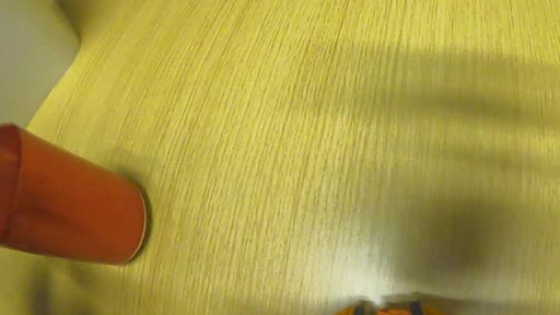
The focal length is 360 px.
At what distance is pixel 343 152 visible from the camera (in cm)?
18.2

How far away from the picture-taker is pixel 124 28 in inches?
11.90

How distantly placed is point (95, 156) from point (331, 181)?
0.188 metres

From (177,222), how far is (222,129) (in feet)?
0.224

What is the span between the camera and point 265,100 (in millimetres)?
211

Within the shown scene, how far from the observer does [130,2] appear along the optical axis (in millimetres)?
319

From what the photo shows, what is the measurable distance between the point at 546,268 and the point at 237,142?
0.607 feet

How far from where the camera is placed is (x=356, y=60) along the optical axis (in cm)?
20.1

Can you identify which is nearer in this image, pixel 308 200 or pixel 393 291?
pixel 393 291

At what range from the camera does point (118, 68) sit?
0.915ft

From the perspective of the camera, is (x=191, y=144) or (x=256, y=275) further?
(x=191, y=144)

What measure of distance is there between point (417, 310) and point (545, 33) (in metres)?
0.207

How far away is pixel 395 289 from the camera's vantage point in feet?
0.491

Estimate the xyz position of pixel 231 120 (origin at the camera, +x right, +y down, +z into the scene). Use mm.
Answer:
(-31, -25, 214)

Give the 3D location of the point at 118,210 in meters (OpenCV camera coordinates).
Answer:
(-0.091, 0.032, 0.179)

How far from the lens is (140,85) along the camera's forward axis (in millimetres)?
257

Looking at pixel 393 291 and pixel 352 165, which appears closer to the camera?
pixel 393 291
